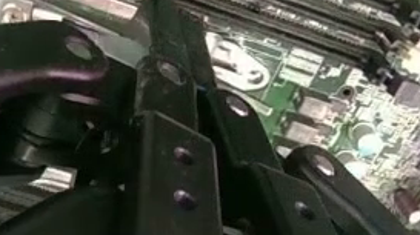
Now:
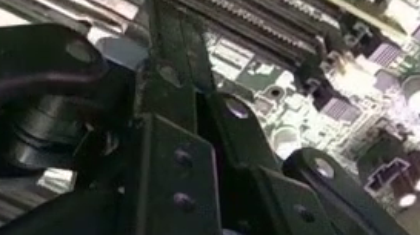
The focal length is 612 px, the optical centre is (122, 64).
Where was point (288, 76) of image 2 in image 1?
[357, 73]
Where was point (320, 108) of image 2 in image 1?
[393, 95]
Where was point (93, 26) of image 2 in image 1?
hidden
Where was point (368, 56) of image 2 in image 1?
out of view
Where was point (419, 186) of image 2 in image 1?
out of view
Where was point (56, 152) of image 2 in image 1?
on the gripper
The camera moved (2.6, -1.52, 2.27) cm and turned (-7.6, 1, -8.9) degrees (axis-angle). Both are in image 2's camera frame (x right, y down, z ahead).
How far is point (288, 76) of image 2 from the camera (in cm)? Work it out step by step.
Match in image 1: (357, 73)
Lens distortion: small
Without the rotation = (357, 73) rotated by (7.6, -1, 8.9) degrees = (348, 27)
Parallax in x = 348 - 288 = 60 px
Pixels from centre = 348 - 122 = 226 px
Depth = (focal length * move right - pixels from centre * move ahead) / parallax = (612 * 2.6 - 226 * 2.27) / 60 = (1591.2 - 513.02) / 60 = 1078.18 / 60 = 18.0 cm
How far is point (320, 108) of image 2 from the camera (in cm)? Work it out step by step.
Match in image 1: (393, 95)
Lens distortion: small
Without the rotation = (393, 95) rotated by (7.6, -1, 8.9) degrees = (378, 55)
Parallax in x = 378 - 320 = 58 px
Pixels from centre = 378 - 122 = 256 px
Depth = (focal length * move right - pixels from centre * move ahead) / parallax = (612 * 2.6 - 256 * 2.27) / 58 = (1591.2 - 581.12) / 58 = 1010.08 / 58 = 17.4 cm
